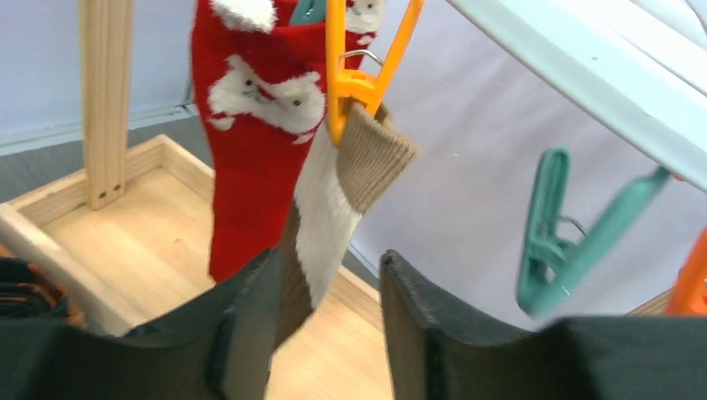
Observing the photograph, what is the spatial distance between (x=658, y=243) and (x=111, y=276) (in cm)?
60.7

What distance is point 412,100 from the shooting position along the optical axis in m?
0.537

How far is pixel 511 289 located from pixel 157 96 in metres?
0.693

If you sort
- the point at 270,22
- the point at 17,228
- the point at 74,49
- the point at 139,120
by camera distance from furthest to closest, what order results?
the point at 139,120 > the point at 74,49 > the point at 17,228 > the point at 270,22

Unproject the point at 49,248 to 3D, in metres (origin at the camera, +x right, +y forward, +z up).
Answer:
(-0.317, 0.397, -0.050)

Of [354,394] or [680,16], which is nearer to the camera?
[680,16]

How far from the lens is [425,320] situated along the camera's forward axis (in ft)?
0.272

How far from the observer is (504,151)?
0.488m

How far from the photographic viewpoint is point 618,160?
16.70 inches

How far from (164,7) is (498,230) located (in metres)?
0.614

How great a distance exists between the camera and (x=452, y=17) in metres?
0.475

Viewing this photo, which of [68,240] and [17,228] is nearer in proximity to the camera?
[17,228]

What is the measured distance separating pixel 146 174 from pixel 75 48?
0.703 ft

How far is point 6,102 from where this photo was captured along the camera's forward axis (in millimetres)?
551

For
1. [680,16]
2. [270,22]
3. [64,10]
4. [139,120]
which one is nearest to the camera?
[270,22]

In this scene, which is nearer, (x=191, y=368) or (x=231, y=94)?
(x=191, y=368)

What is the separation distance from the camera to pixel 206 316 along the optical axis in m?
0.082

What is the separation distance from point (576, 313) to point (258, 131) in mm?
476

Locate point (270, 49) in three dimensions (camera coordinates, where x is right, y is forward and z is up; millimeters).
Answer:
(-35, 170, 64)

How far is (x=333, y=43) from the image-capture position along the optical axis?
0.138 meters

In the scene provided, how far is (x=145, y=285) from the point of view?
1.518 feet

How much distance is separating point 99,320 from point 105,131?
20.8cm

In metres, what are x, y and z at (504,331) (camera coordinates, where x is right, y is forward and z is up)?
(0.028, 0.076, -0.025)
